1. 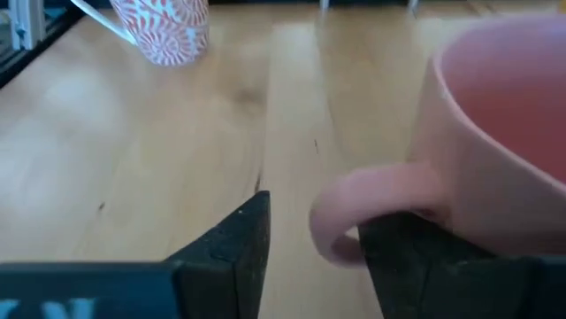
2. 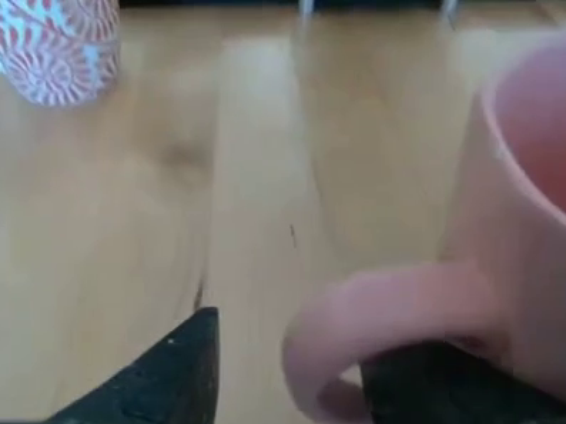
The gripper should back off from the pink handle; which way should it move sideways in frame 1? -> left
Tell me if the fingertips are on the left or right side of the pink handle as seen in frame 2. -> left
